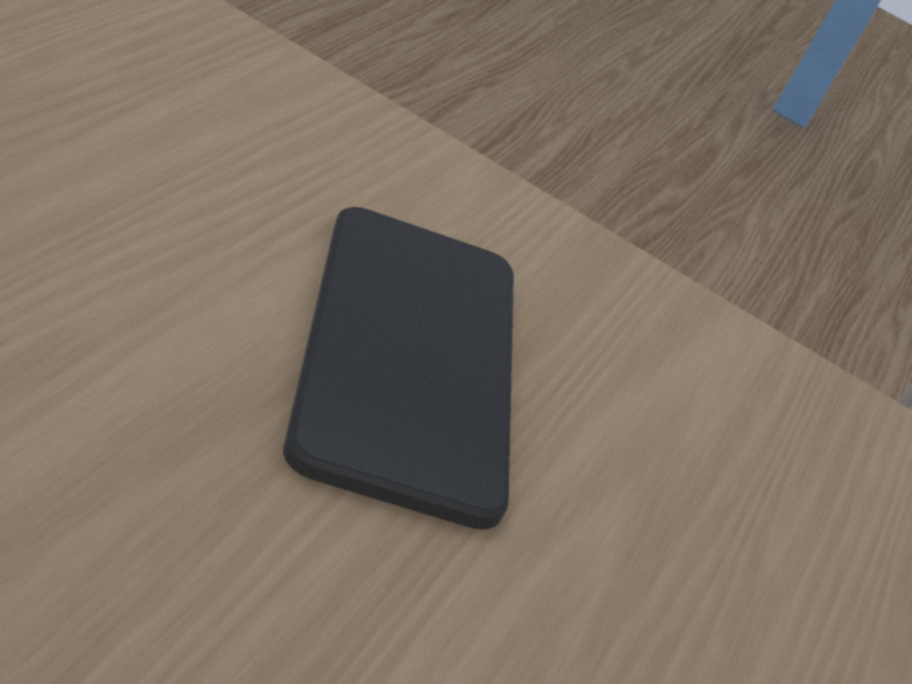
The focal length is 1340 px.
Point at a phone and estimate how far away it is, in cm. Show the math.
Pixel: (408, 372)
Edges: (307, 342), (510, 389)
Size in pixels = √((510 - 307)² + (389 - 342)²) = 208 px
Physical size ≈ 6.9 cm
Depth = focal length · physical size / size in pixels = 1340 · 6.9 / 208 = 44.5 cm
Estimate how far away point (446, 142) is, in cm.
57.4
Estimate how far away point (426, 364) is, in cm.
43.5
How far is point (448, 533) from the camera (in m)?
0.39
